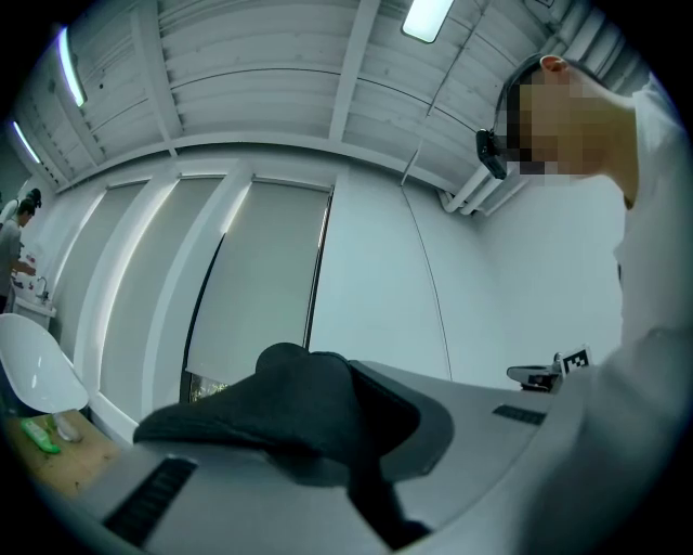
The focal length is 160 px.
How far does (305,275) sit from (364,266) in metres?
0.381

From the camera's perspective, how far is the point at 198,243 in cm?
77.6

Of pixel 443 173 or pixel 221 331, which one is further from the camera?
pixel 443 173

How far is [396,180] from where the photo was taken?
4.526 ft

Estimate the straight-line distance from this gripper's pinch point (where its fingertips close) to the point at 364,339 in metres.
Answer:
0.710

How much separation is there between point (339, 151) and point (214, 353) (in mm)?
1688

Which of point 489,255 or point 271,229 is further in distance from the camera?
point 489,255

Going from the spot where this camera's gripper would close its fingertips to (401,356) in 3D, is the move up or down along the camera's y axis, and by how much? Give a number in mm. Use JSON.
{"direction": "down", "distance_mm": 343}

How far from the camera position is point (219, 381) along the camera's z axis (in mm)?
704

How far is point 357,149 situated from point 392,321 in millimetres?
1315

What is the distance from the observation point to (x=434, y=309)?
91.7 centimetres

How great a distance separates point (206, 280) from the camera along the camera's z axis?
89.2cm

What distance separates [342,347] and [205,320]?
2.775 ft

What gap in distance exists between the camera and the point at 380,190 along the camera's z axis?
1256 mm

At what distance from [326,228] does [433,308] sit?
84.7cm

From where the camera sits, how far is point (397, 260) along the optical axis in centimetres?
99.8

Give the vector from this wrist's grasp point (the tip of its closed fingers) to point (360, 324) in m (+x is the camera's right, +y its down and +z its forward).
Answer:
(0.070, 0.173, 0.685)

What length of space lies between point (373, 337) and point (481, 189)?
154.8cm

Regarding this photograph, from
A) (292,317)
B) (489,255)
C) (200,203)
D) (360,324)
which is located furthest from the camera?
(489,255)

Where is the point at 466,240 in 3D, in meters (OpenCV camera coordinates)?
(1.108, -0.356, 1.269)

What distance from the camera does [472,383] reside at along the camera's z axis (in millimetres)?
771

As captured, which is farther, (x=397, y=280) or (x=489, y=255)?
(x=489, y=255)

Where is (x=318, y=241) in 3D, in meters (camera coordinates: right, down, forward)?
(-0.183, -0.273, 1.152)

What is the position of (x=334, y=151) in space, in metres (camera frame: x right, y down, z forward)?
(-0.084, -1.052, 1.143)

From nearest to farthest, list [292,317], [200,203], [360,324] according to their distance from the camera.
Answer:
[360,324]
[292,317]
[200,203]

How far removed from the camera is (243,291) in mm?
921

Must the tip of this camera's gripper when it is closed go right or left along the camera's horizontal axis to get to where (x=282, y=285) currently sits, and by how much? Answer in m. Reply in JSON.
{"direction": "left", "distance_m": 0.396}
